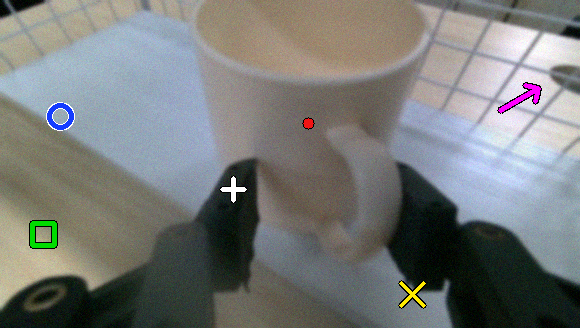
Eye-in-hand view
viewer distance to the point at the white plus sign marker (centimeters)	7.8
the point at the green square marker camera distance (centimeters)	16.3
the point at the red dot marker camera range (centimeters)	7.8
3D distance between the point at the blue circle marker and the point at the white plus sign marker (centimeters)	19.3
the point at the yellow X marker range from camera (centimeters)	13.0
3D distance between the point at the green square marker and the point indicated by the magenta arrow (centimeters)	38.0
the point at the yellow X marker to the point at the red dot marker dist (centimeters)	9.9
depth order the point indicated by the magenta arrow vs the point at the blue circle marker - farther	point indicated by the magenta arrow
